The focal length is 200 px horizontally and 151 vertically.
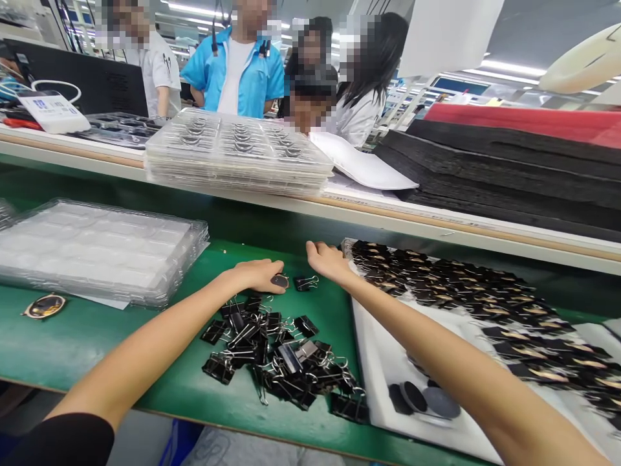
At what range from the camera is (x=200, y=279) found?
36.4cm

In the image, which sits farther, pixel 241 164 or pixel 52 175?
pixel 52 175

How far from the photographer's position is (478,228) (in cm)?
42.2

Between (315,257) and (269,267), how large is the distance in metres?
0.102

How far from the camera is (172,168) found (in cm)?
20.6

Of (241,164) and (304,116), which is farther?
(304,116)

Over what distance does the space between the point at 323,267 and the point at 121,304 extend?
0.362 meters

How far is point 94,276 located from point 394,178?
58.4 centimetres

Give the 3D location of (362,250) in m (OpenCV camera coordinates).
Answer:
(0.123, 0.060, 0.572)

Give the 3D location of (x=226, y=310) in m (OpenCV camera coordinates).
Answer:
(-0.144, 0.181, 0.331)

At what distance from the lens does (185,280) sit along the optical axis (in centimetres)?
34.6

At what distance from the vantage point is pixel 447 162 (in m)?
0.373

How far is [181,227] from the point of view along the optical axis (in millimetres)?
411

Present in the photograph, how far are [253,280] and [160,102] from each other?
152.4 centimetres

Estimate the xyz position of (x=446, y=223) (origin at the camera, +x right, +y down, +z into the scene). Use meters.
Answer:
(0.209, -0.020, 0.407)

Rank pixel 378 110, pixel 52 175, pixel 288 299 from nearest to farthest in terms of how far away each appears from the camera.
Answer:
pixel 288 299 → pixel 52 175 → pixel 378 110

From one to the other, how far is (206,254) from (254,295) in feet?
0.564

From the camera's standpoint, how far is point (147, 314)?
0.276 metres

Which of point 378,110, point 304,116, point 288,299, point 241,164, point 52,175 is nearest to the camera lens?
point 241,164

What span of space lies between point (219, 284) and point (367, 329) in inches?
10.67

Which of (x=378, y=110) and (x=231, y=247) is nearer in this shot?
(x=231, y=247)

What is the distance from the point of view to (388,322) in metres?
0.333

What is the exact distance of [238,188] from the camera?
25.9cm
